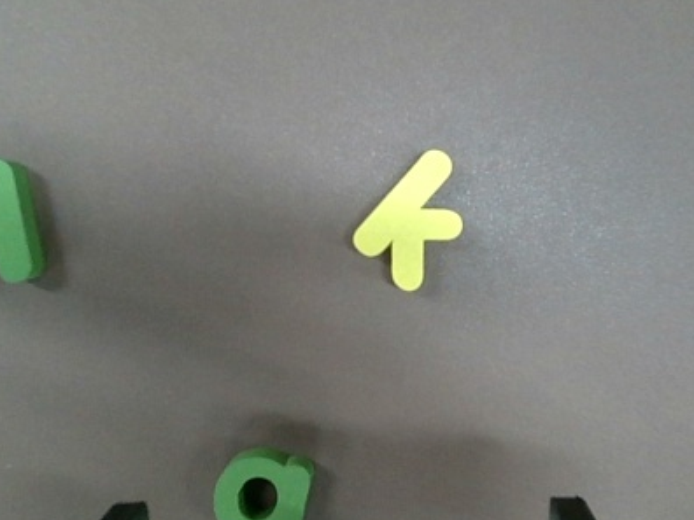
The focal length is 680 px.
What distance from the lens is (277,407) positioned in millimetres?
184

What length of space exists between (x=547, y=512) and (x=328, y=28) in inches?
5.66

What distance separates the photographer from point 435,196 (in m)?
0.180

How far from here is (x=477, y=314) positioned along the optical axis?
18.1cm

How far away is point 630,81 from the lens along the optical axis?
0.176 metres

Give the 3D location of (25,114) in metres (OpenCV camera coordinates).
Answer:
(-0.083, -0.038, 0.181)

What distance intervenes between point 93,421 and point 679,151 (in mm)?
173

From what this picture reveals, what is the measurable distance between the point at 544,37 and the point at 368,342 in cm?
9.3

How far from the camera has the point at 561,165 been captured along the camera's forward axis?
178 millimetres

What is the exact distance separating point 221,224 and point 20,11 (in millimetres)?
75

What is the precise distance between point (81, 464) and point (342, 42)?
13.2cm

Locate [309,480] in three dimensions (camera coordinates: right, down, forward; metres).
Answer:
(-0.010, 0.058, 0.179)

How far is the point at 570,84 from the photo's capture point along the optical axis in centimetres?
17.7

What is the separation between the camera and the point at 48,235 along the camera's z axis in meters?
0.184

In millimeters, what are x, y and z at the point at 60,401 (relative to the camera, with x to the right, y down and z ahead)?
(-76, 38, 186)

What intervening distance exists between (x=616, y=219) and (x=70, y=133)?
146 mm

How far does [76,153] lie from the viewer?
18.2cm

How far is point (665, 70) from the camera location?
0.576ft
